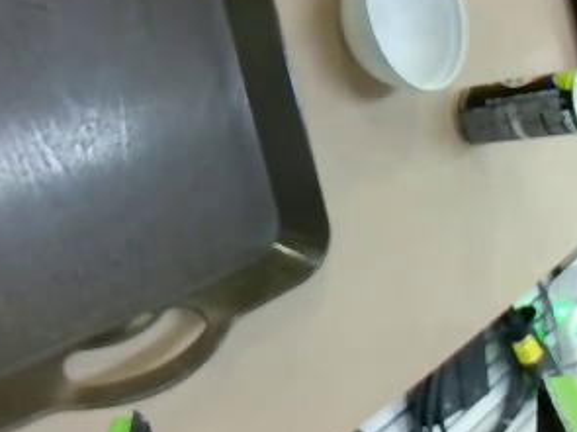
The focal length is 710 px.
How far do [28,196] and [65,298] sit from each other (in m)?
0.054

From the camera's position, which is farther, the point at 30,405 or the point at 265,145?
the point at 265,145

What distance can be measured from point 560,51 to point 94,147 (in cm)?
56.5

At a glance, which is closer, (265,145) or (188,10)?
(188,10)

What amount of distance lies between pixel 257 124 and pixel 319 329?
0.143 metres

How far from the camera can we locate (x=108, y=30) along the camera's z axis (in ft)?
1.194

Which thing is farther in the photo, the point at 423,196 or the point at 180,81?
the point at 423,196

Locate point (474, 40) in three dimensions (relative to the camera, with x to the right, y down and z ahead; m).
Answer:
(0.167, -0.156, 0.608)

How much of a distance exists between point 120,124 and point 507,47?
1.403 ft

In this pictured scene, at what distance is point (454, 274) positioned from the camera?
0.575m

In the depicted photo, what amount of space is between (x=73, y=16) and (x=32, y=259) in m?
0.126

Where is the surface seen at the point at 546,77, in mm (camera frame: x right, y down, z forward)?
(202, -106, 522)

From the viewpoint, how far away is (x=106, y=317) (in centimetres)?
36.2

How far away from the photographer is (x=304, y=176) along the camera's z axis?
432 mm

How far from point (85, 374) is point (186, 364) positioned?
0.053 metres

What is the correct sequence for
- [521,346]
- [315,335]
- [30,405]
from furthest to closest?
[521,346] > [315,335] > [30,405]

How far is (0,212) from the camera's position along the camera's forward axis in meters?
0.323

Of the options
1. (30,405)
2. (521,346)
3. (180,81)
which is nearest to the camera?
(30,405)

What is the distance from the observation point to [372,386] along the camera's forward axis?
0.501 m

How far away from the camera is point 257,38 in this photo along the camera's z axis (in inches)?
16.43

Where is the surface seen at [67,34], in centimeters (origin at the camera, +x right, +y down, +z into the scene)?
(-11.5, -9.2, 34.6)

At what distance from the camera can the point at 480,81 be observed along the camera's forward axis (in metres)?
0.612

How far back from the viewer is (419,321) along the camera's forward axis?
0.541m
